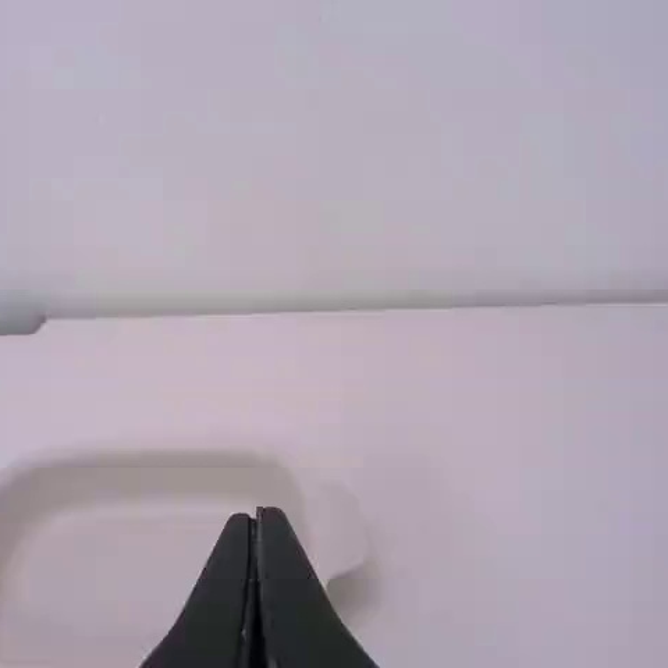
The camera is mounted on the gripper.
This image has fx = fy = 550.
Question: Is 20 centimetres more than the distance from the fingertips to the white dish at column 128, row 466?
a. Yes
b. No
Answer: b. No

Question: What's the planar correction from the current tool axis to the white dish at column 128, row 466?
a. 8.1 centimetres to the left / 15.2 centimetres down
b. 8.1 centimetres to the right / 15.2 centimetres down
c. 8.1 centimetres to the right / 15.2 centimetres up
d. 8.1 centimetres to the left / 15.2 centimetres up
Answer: a. 8.1 centimetres to the left / 15.2 centimetres down

